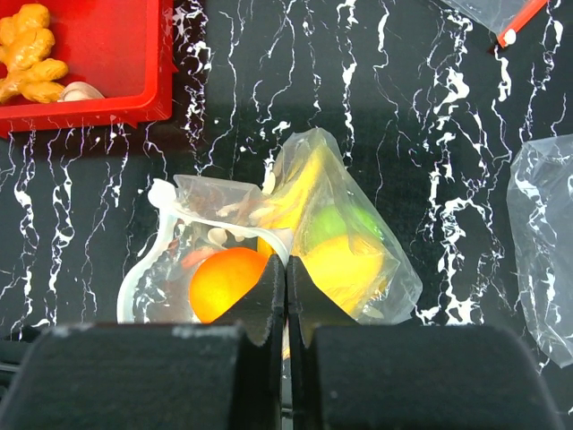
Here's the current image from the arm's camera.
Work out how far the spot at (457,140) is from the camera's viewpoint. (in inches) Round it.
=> roughly 16 inches
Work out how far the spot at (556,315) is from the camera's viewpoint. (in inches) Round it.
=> roughly 14 inches
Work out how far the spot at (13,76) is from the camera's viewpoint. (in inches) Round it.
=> roughly 17 inches
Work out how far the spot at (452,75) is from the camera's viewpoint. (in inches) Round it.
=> roughly 16 inches
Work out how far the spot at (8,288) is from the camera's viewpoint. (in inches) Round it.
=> roughly 17 inches
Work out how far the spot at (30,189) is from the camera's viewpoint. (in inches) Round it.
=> roughly 17 inches
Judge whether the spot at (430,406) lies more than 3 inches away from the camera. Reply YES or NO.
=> NO
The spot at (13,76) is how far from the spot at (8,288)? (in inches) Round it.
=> roughly 10 inches
